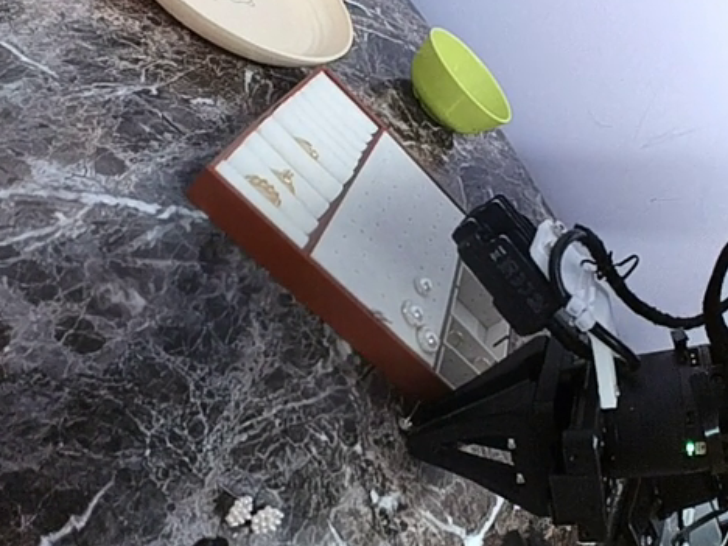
Distance of the spot at pixel (x=668, y=109) from the lens? A rough figure will do.
=> 0.56 meters
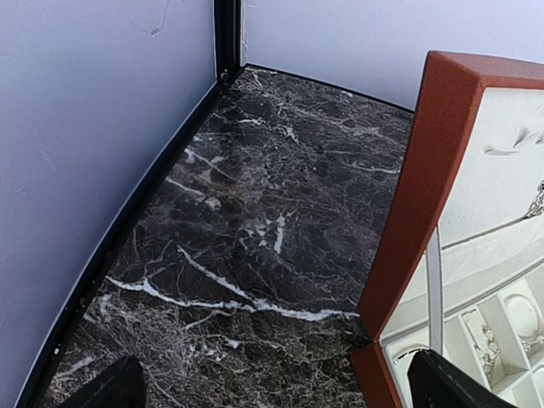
Distance of the spot at pixel (x=464, y=400) from the lens? A rough figure will do.
=> 0.06 meters
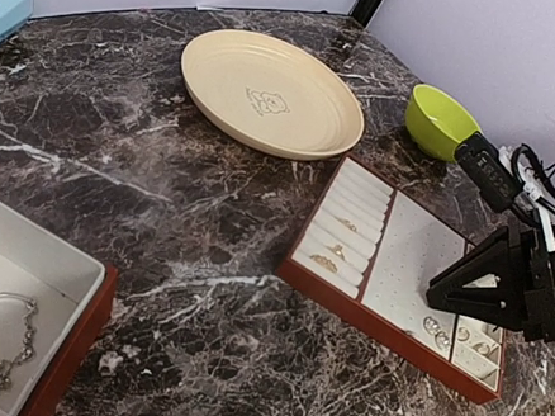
Distance of the spot at pixel (x=279, y=13) from the lens? A rough figure will do.
=> 0.62 meters
